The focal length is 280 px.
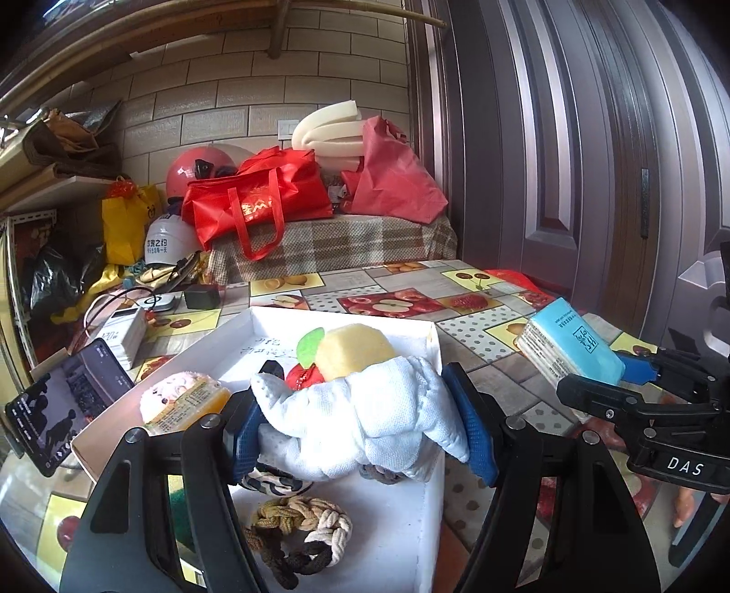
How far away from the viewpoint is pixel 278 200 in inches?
25.06

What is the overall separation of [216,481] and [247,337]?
1.064 feet

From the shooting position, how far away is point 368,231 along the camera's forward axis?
762 mm

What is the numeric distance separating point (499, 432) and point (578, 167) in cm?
83.0

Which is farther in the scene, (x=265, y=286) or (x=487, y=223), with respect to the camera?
(x=487, y=223)

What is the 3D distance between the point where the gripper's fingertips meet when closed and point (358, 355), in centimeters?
5.4

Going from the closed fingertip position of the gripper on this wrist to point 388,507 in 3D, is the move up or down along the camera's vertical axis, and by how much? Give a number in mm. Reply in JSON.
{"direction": "down", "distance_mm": 96}

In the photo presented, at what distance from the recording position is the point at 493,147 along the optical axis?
0.78m

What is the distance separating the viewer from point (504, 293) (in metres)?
0.52

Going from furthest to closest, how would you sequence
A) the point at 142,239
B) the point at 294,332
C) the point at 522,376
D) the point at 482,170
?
1. the point at 482,170
2. the point at 142,239
3. the point at 294,332
4. the point at 522,376

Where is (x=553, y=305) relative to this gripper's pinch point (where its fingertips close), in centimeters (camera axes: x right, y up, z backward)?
(12.0, 3.0, -1.6)

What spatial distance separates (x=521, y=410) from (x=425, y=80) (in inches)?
42.77

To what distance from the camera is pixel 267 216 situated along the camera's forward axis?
647mm

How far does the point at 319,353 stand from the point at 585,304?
755mm

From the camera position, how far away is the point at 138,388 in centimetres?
18.2

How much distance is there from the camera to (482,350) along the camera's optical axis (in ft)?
1.09

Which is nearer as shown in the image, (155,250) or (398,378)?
(398,378)

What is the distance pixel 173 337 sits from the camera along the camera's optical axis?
1.168 ft

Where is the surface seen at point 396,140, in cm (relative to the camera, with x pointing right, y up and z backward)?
(10.4, 46.8, -73.5)

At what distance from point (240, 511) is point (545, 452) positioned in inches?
6.66

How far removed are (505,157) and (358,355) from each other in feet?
3.11

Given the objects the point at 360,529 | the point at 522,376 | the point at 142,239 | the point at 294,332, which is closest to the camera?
the point at 360,529

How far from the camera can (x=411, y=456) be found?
0.07 metres

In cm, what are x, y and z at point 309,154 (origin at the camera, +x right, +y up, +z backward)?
(-14.3, 39.1, -68.5)

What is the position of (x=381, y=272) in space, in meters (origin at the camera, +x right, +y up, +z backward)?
(0.044, 0.060, -0.639)

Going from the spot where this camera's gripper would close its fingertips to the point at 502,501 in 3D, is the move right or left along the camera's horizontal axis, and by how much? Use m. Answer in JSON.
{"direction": "right", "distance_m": 0.032}

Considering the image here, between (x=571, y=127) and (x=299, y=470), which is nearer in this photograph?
(x=299, y=470)
